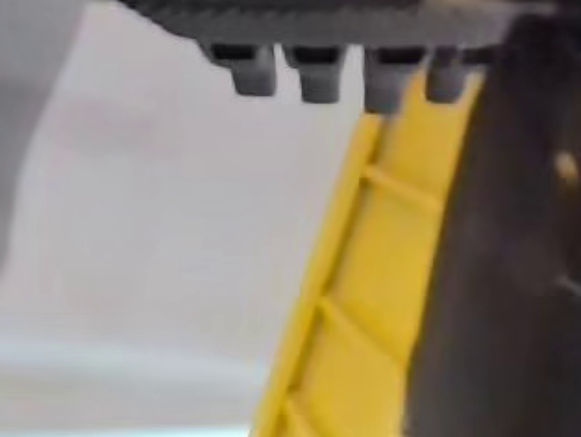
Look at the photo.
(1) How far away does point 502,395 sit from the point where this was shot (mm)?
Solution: 60
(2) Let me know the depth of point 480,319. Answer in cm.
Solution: 6.2
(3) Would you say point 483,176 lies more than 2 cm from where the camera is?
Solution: yes
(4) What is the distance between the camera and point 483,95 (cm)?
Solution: 5.9
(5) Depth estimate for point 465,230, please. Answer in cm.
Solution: 6.5
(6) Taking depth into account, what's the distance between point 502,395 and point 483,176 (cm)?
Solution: 2.4
